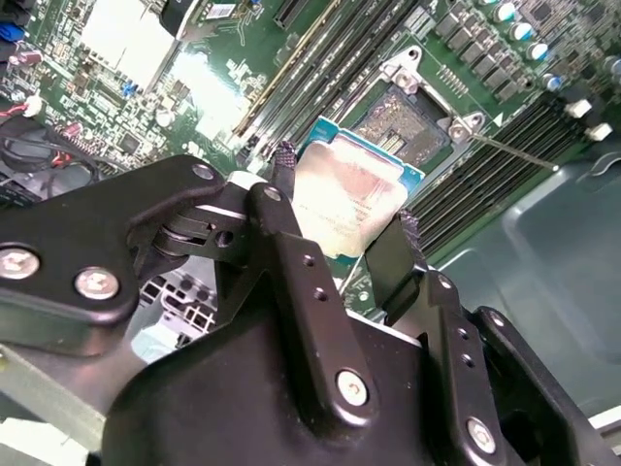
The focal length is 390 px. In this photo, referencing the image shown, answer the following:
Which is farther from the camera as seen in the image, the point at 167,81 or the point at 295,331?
the point at 167,81

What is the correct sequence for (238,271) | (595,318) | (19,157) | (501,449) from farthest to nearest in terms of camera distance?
(19,157) → (595,318) → (238,271) → (501,449)

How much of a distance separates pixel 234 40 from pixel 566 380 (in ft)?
0.787

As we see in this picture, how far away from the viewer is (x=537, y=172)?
241 millimetres

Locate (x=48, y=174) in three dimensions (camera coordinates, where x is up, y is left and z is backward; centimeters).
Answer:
(4.0, 18.3, -26.7)

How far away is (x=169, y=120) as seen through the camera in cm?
25.0

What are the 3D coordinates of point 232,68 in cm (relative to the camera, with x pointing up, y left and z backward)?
(9.8, 4.6, -23.0)

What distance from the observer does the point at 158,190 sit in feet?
0.288

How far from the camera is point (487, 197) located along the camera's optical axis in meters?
0.255

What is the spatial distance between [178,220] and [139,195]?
0.015 meters

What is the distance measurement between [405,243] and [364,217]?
0.78 inches

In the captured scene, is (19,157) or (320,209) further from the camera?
(19,157)

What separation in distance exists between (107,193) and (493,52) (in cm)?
21.6

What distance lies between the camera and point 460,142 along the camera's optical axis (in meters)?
0.235

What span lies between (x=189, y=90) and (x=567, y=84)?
0.728 ft

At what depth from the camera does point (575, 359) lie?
16.6 centimetres

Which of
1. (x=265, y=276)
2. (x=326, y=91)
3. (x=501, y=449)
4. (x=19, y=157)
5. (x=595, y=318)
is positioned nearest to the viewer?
(x=501, y=449)

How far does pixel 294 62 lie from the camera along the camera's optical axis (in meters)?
0.222

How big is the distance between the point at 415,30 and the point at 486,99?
5.8cm

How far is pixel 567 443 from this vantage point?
0.258 feet

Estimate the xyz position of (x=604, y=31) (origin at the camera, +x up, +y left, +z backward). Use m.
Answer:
(0.106, -0.158, -0.203)

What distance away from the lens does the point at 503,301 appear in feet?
0.714

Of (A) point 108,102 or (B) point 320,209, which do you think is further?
(A) point 108,102
